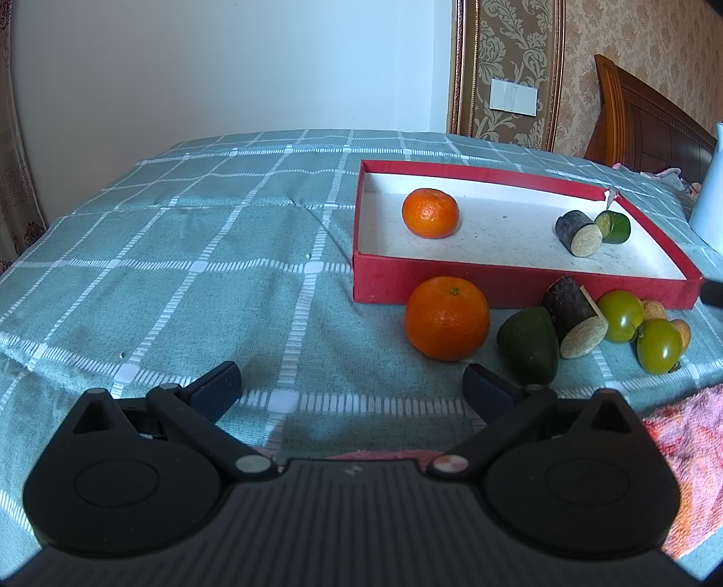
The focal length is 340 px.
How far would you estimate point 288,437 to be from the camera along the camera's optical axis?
12.9 centimetres

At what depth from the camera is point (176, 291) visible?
207 mm

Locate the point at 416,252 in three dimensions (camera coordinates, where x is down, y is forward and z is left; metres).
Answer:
(-0.026, 0.242, -0.046)

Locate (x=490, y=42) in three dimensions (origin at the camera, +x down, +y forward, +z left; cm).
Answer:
(-64.0, 65.6, -35.8)

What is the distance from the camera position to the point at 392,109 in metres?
0.81

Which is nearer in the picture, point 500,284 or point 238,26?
point 500,284

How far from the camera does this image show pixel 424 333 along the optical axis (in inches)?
6.01

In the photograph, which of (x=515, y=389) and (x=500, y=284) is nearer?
(x=515, y=389)

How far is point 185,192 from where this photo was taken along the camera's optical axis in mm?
347

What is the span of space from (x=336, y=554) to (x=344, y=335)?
0.462 feet

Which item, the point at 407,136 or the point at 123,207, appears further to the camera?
the point at 407,136

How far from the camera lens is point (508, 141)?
0.84 m

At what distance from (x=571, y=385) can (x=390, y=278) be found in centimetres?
11.7

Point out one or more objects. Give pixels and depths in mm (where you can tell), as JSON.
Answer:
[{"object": "wooden headboard", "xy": [650, 122]}, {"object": "avocado", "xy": [528, 345], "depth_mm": 143}, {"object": "pink towel", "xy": [687, 446]}, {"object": "dark cut cylinder", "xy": [579, 234], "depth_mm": 233}, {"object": "red box", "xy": [389, 284], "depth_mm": 187}]

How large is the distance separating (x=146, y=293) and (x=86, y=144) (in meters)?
0.83

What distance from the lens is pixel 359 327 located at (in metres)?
0.18

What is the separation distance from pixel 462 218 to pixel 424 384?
7.35 inches

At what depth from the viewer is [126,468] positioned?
0.05m
